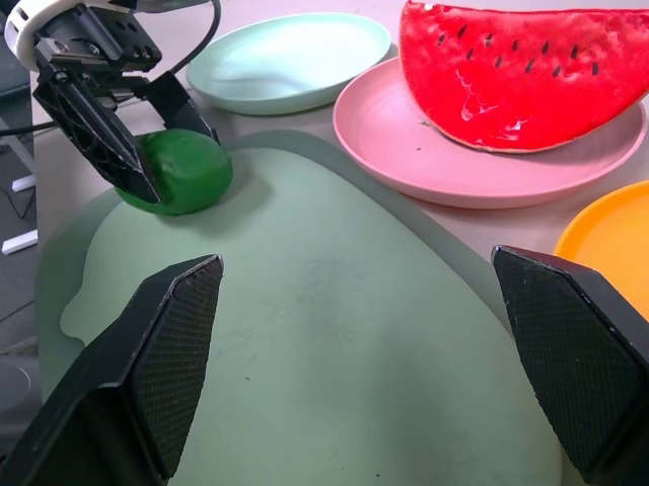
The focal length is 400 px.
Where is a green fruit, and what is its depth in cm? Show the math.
Location: (190, 164)
Opposite edges: (161, 213), (196, 132)
Size in the image = sqrt((196 - 161)^2 + (213 - 132)^2) = 88 px
Physical size ≈ 5.4 cm
Depth = focal length * physical size / size in the image = 400 * 5.4 / 88 = 24.5 cm
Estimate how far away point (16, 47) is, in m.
0.206
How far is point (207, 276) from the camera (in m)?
0.090
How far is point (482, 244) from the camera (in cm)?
21.2
